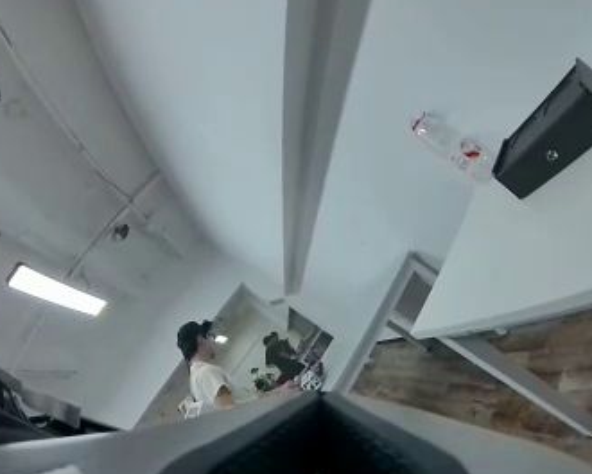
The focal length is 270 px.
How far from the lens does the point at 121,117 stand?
1972 millimetres

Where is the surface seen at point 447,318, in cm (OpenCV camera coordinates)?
(29.2, 15.5, 45.9)

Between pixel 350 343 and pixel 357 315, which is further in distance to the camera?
pixel 357 315

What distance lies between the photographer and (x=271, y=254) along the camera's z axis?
2415 millimetres

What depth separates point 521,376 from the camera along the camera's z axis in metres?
0.486

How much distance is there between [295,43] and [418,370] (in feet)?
7.252

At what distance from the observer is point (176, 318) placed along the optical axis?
3.554 metres

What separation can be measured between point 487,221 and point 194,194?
8.107 ft

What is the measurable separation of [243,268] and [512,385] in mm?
3572

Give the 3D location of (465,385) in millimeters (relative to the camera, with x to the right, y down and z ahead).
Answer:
(959, 835, 1228)

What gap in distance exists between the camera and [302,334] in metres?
4.593

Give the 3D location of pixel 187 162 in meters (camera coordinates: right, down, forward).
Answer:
(-0.823, -0.569, 1.987)

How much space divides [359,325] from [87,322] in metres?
3.756

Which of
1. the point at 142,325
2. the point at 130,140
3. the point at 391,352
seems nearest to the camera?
the point at 130,140

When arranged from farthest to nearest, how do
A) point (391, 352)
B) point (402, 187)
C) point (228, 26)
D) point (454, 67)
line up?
point (391, 352), point (402, 187), point (228, 26), point (454, 67)

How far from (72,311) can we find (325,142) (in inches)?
144.35

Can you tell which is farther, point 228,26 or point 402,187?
point 402,187

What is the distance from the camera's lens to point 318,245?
202.9 centimetres

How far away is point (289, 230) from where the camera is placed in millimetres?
1909

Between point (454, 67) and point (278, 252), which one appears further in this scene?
point (278, 252)

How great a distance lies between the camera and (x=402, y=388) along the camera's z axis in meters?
1.891

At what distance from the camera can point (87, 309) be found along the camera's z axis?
2.396 metres

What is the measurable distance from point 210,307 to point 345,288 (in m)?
2.123
